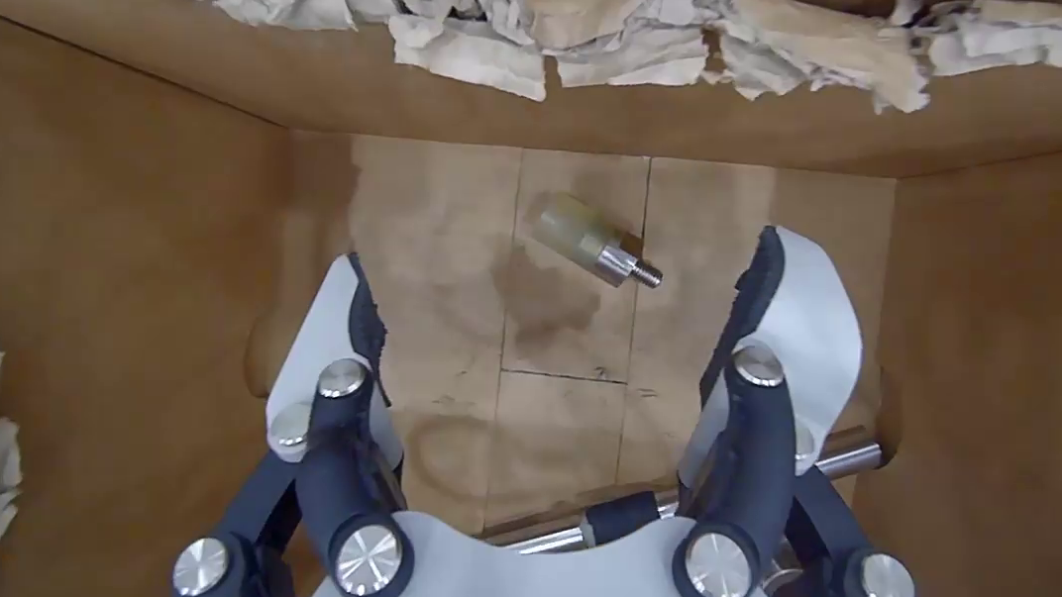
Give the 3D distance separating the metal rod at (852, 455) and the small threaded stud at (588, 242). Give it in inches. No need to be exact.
approximately 6 inches
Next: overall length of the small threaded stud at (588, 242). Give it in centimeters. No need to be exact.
approximately 7 centimeters
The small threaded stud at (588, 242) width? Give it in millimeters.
approximately 26 millimeters
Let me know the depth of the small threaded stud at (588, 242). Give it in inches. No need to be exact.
approximately 8 inches
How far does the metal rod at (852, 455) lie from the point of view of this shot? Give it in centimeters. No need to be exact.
approximately 21 centimeters
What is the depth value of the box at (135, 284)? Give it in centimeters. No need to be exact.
approximately 15 centimeters
